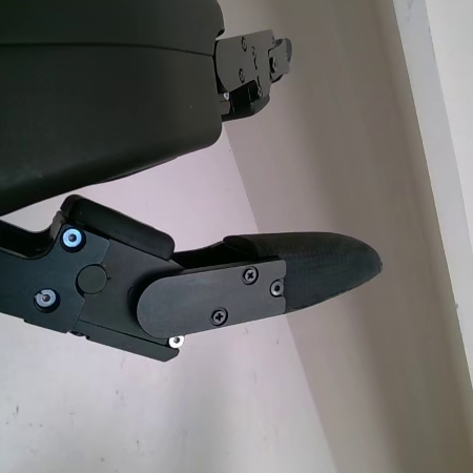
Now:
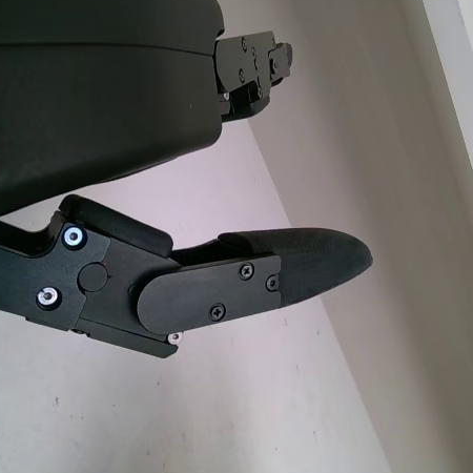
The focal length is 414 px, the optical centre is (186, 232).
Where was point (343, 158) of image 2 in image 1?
[316, 176]
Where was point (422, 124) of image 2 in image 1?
[392, 151]
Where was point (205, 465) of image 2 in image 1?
[156, 470]
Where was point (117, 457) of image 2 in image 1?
[71, 463]
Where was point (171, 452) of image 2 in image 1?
[125, 458]
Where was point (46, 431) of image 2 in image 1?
[5, 438]
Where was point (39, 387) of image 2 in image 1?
[1, 396]
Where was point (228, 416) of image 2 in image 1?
[183, 424]
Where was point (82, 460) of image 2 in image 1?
[38, 467]
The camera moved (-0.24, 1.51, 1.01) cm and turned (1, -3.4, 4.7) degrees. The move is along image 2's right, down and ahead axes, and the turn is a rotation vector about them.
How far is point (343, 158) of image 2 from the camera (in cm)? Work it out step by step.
Same point in image 1: (316, 176)
Lens distortion: small
Corrected for the turn = (316, 176) rotated by (-1, 3.4, -4.7) degrees = (338, 171)
Disparity in y = 171 - 158 = 13 px
Pixels from centre = 171 - 232 = -61 px
Depth = (focal length * move down - pixels from centre * move ahead) / disparity = (414 * 1.51 - (-61) * 1.01) / 13 = (625.14 - (-61.61)) / 13 = 686.75 / 13 = 52.8 cm
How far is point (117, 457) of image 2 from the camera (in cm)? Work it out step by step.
Same point in image 1: (71, 463)
Lens distortion: small
Corrected for the turn = (71, 463) rotated by (-1, 3.4, -4.7) degrees = (115, 477)
Disparity in y = 477 - 457 = 20 px
Pixels from centre = 477 - 232 = 245 px
Depth = (focal length * move down - pixels from centre * move ahead) / disparity = (414 * 1.51 - 245 * 1.01) / 20 = (625.14 - 247.45) / 20 = 377.69 / 20 = 18.9 cm
